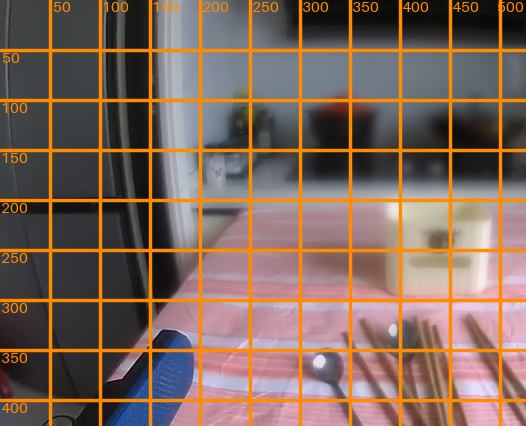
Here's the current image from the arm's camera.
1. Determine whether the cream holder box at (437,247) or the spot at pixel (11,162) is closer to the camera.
The cream holder box at (437,247)
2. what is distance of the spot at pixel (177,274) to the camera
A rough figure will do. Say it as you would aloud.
Four feet
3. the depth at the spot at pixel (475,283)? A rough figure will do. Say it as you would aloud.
Two feet
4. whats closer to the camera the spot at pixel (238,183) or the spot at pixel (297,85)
The spot at pixel (238,183)
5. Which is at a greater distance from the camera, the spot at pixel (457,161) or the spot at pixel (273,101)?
The spot at pixel (273,101)
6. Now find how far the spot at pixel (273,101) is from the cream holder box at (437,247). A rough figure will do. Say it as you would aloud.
Four feet
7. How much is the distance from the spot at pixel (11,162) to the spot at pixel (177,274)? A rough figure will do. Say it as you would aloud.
Two feet
